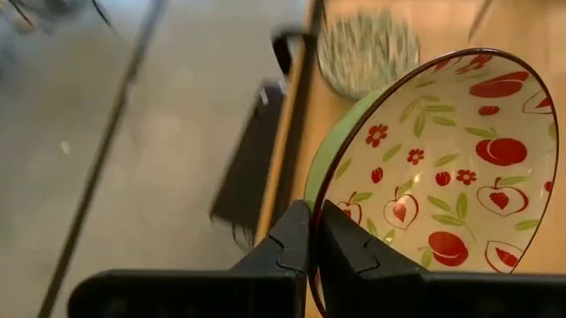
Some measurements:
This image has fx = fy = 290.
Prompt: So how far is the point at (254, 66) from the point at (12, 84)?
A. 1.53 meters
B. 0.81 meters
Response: A. 1.53 meters

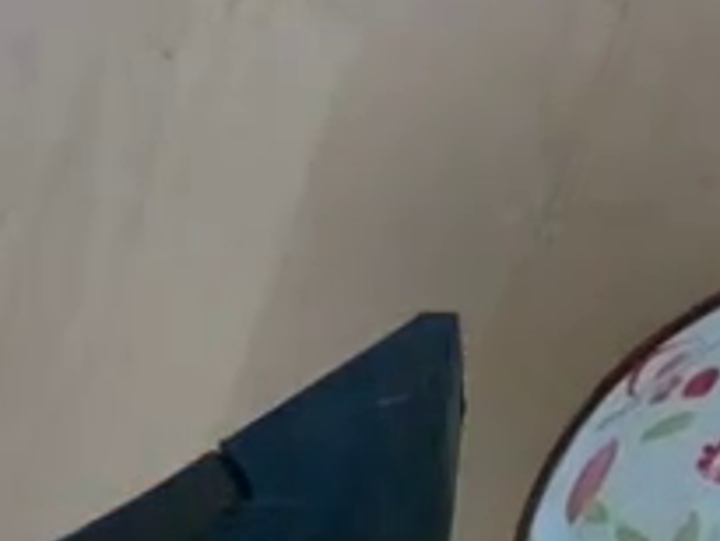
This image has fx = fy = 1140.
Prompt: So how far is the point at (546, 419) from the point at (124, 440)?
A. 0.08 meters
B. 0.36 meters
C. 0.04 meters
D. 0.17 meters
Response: A. 0.08 meters

